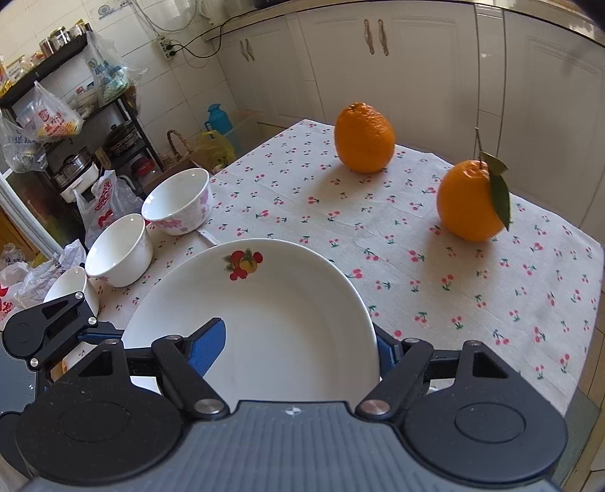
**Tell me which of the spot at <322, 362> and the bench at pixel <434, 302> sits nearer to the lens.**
the spot at <322, 362>

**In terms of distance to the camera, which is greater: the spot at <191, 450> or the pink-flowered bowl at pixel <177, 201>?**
the pink-flowered bowl at pixel <177, 201>

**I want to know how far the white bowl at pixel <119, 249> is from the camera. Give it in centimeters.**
~37.0 centimeters

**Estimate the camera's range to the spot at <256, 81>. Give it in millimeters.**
~1418 millimeters

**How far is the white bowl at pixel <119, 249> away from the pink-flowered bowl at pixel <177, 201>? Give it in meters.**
~0.118 meters

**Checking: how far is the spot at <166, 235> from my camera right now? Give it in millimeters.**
~394 millimeters

